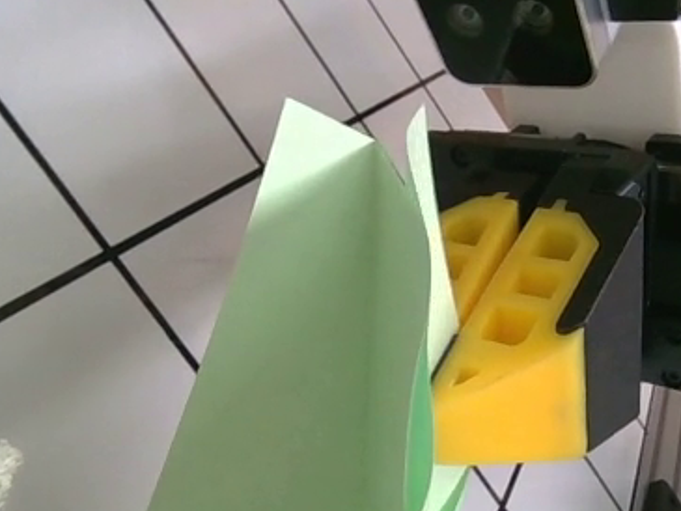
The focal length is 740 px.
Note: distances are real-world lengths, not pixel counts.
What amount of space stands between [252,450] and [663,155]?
0.128 meters

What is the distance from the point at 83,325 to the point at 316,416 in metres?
0.137

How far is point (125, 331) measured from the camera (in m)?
0.250

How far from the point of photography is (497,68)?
7.22 inches

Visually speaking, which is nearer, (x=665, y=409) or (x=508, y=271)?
(x=508, y=271)

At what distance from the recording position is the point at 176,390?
253mm

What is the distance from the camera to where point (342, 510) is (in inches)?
4.67

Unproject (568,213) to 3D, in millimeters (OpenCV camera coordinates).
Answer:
(54, -10, 172)

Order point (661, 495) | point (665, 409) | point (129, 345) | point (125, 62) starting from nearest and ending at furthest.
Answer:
1. point (129, 345)
2. point (125, 62)
3. point (661, 495)
4. point (665, 409)

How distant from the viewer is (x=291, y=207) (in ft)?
0.454

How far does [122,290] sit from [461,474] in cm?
13.9

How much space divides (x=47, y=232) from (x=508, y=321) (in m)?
0.158

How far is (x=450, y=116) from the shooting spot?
51.4 cm

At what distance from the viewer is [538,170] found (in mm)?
195

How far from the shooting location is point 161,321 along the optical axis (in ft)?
0.860

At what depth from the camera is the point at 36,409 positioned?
0.217 metres

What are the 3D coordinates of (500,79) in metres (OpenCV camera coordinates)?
(0.041, -0.044, 0.187)

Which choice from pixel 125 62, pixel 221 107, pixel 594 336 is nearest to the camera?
pixel 594 336

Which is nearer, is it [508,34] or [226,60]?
[508,34]

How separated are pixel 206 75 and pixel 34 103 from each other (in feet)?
0.301

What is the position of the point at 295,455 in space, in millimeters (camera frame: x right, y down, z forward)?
(-8, 34, 125)

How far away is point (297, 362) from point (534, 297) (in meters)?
0.058

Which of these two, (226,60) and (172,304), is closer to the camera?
(172,304)
